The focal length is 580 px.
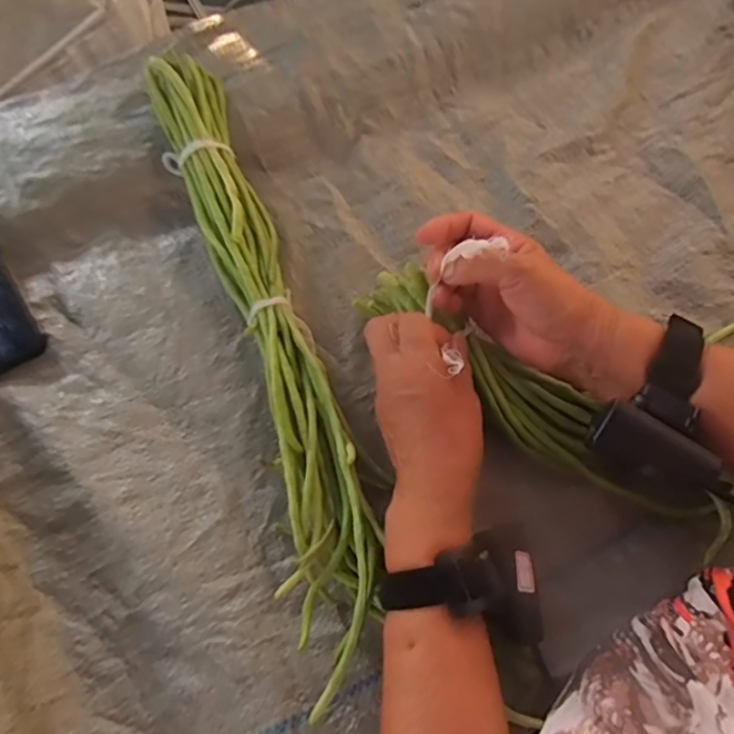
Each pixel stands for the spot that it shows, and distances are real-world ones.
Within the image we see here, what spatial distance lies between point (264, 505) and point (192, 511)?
0.050 m

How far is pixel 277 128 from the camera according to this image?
1.756 feet

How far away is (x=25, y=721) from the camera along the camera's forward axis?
350 millimetres

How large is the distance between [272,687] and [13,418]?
0.904ft

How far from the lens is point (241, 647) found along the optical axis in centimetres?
37.2

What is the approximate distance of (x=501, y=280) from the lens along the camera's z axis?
374 mm

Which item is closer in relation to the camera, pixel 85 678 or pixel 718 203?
pixel 85 678

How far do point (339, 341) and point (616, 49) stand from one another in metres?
0.399

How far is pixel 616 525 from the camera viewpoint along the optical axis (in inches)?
14.97

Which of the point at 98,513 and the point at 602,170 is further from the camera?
the point at 602,170

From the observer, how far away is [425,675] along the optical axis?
30.9 cm

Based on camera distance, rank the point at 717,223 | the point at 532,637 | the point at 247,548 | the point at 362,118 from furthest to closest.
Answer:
the point at 362,118
the point at 717,223
the point at 247,548
the point at 532,637

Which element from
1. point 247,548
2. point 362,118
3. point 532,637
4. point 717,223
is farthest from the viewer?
point 362,118

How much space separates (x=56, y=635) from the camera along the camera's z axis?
0.391 meters

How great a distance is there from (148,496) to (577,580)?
301 mm

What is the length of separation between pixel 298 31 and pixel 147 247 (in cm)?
25.0

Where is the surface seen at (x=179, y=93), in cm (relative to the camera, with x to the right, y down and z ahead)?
(-15.9, -23.2, 50.3)

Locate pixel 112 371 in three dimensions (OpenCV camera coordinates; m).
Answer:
(-0.199, 0.003, 0.466)

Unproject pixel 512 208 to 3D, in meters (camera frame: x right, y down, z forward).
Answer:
(0.126, -0.137, 0.499)

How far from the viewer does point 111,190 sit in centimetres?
52.2

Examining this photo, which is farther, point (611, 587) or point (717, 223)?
point (717, 223)

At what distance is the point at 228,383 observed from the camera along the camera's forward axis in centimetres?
45.7

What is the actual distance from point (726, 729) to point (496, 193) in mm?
415
